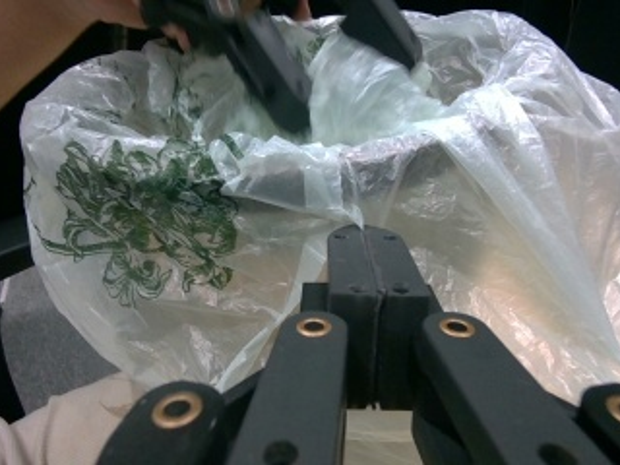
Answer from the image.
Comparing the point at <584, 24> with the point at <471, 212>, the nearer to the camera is the point at <471, 212>.
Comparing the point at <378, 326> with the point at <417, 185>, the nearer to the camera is the point at <378, 326>.
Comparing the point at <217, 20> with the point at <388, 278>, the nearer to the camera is the point at <388, 278>.
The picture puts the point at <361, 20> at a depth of 17.1 cm.
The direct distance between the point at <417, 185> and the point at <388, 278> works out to 4.8 cm.
